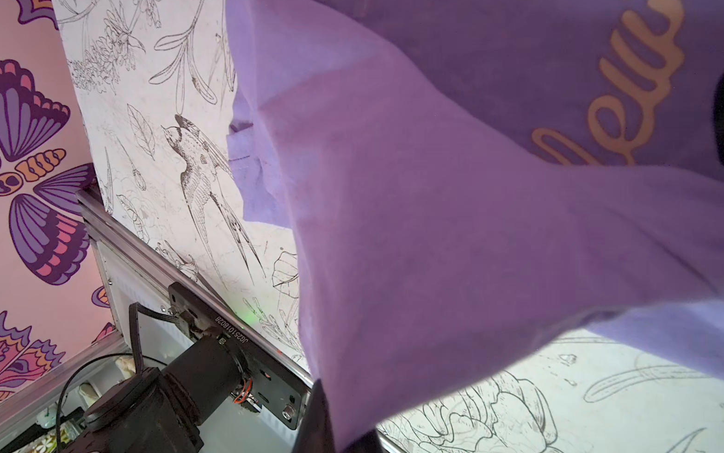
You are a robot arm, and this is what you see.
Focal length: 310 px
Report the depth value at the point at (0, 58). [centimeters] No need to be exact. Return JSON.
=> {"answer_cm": 30}
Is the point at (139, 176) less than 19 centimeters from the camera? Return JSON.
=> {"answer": false}
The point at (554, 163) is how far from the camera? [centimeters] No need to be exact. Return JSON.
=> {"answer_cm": 13}
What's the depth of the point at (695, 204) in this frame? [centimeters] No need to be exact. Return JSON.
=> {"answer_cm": 11}
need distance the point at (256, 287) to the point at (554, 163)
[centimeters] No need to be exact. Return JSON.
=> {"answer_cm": 24}
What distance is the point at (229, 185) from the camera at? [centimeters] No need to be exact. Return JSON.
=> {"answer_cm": 24}
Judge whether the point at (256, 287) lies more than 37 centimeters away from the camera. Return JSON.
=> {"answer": false}
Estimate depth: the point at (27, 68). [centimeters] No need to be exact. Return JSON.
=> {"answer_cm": 32}
